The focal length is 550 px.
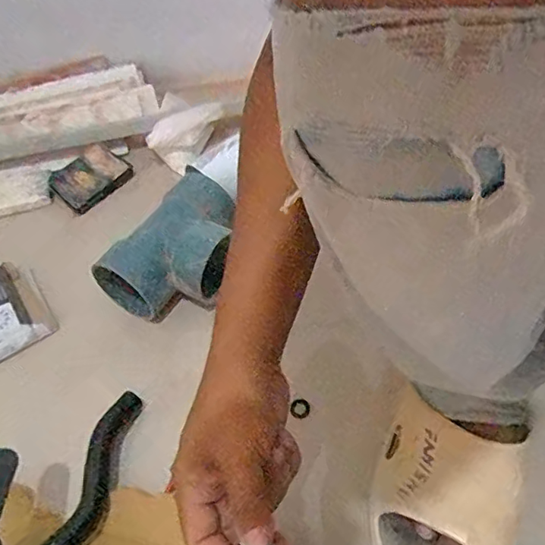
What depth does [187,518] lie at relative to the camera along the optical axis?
35.1 centimetres

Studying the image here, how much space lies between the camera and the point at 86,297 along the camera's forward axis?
641mm

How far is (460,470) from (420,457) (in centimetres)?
3.0

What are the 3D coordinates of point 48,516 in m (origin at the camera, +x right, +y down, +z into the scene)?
(-0.197, 0.215, 0.489)

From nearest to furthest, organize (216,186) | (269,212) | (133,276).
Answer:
(269,212), (133,276), (216,186)

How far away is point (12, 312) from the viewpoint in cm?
60.1

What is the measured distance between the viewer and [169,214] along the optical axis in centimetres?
59.7

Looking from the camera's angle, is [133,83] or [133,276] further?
[133,83]

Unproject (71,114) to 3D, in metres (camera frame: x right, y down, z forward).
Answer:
(-0.289, -0.227, 0.800)

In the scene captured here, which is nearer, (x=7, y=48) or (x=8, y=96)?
(x=7, y=48)

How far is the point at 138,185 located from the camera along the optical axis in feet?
2.526

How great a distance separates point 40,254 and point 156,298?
0.200 m

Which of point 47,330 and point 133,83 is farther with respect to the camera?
point 133,83

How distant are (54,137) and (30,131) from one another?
0.038 meters

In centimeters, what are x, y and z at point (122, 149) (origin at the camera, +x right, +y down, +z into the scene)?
(-20.7, -17.0, 76.6)

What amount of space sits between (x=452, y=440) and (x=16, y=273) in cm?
50.1

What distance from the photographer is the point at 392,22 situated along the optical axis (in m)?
0.152

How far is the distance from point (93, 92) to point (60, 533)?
0.610 meters

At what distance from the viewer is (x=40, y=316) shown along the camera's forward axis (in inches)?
23.48

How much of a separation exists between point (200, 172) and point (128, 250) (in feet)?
0.433

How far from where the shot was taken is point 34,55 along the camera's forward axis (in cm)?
73.8

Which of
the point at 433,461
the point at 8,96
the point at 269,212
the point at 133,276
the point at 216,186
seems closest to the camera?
the point at 269,212

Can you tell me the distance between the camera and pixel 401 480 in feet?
1.385
